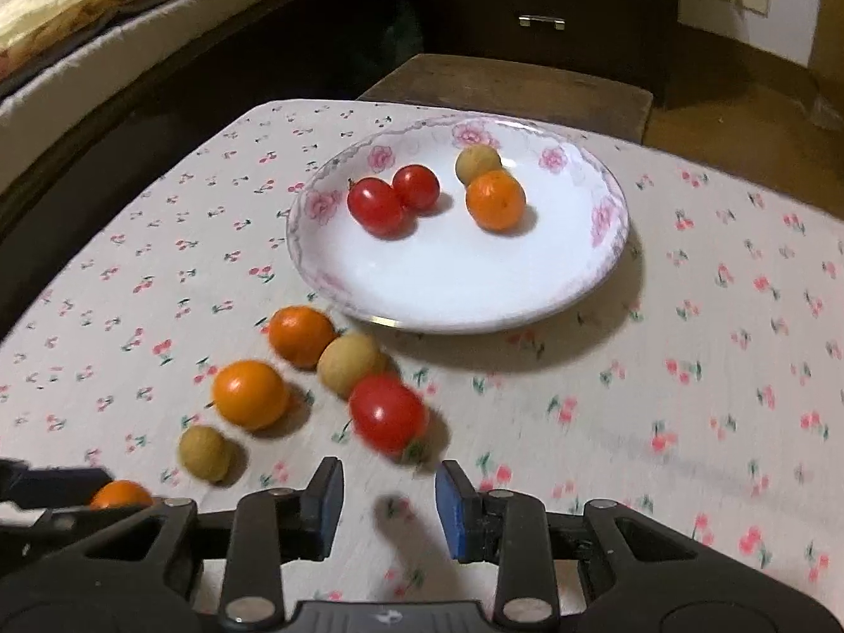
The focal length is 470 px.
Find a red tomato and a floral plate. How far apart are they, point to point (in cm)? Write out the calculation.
Red tomato: pixel (375, 205), depth ≈ 26.0 cm
Floral plate: pixel (448, 276), depth ≈ 24.9 cm
Offset in the image plane ≈ 5.9 cm
Depth offset = 26.0 − 24.9 = 1.1 cm
Distance = √(offset in the image plane² + depth offset²) = √(5.9² + 1.1²) = 6.0 cm
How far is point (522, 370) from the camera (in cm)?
21.6
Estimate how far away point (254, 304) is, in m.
0.268
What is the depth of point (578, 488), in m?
0.180
